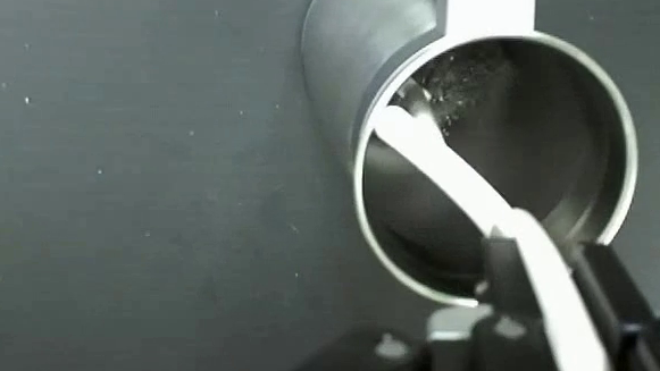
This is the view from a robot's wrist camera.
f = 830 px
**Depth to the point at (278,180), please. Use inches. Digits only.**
18.8

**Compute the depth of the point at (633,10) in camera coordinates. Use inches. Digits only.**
18.1

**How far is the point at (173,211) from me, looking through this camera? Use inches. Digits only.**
18.9

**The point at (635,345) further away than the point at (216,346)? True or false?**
false

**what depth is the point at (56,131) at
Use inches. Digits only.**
18.1

